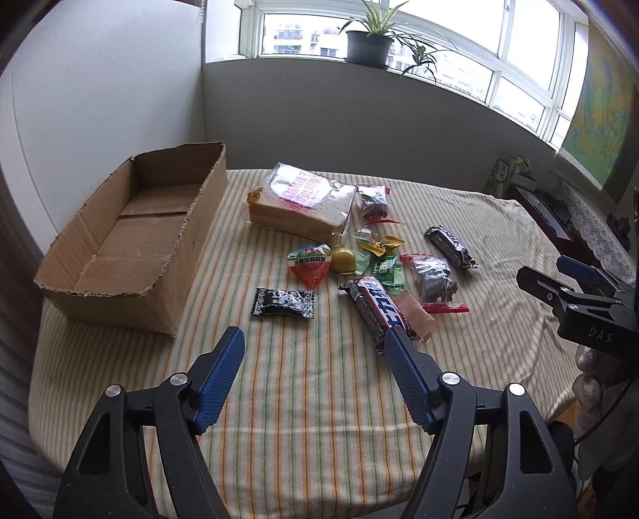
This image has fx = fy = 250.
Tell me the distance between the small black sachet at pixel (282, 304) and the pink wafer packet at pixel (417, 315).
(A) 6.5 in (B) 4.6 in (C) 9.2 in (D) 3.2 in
(B)
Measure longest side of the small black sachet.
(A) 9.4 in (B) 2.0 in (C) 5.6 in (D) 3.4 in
(B)
